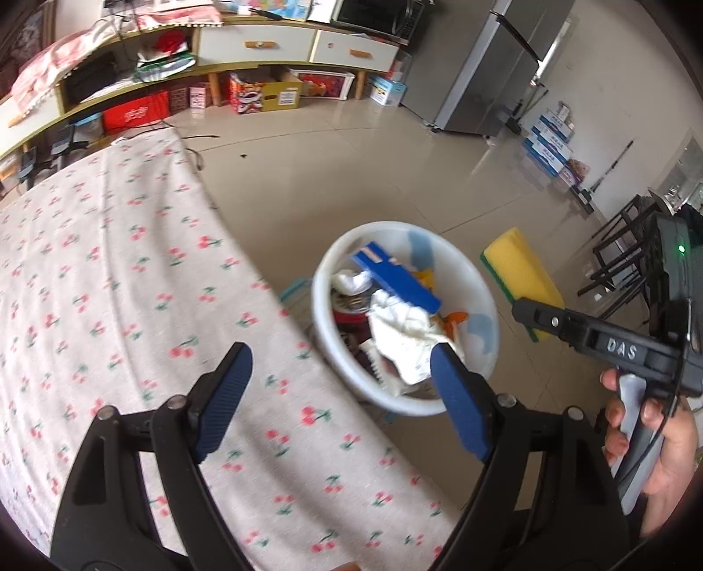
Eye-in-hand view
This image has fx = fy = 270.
<question>If you pull the sponge at (523, 275) toward the centre of the photo, on which side of it are you, right or left?</question>
<answer>left</answer>
<question>Splitting the photo down the middle, which half would be wrong to throw away if the sponge at (523, 275) is needed, right or left?</question>
<answer>right</answer>
